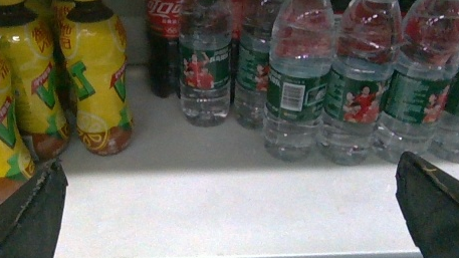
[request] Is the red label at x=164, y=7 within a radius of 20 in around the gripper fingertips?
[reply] Yep
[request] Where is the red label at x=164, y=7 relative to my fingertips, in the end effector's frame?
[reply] Left: 1.6 in, down: 3.8 in, forward: 15.8 in
